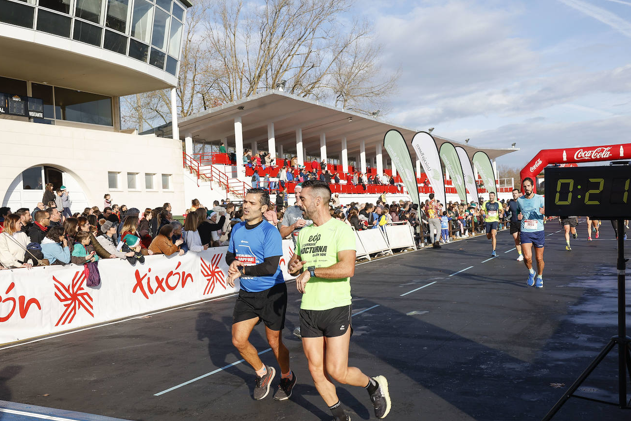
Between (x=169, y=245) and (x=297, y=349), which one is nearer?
(x=297, y=349)

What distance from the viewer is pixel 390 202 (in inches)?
1553

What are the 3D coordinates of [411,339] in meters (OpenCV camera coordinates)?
(1.24, 1.66, 6.78)

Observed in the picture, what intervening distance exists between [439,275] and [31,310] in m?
8.83

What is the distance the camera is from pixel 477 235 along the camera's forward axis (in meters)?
29.4

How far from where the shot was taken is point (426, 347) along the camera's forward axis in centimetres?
634

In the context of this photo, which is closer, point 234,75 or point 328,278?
point 328,278

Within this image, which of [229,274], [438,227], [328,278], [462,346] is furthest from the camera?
[438,227]

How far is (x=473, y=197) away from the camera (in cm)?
2930

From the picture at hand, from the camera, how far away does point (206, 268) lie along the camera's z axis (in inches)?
464

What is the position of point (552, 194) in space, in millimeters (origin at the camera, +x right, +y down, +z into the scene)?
(1906, -129, 4234)

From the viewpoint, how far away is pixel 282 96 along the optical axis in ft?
97.5

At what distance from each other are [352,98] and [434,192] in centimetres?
2867

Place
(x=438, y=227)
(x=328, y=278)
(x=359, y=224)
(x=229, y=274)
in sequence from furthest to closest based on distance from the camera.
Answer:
(x=438, y=227) > (x=359, y=224) > (x=229, y=274) > (x=328, y=278)

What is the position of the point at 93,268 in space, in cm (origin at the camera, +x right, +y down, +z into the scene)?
(-391, 103, 923)

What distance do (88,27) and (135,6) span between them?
101 inches

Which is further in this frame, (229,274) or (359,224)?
(359,224)

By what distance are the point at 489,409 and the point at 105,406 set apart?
3449 mm

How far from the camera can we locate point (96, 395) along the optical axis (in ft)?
17.2

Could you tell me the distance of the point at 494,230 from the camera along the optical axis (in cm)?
1815

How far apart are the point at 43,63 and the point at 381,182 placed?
25.9 meters

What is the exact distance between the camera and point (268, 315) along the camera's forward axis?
15.9ft

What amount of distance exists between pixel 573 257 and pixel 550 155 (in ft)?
44.4
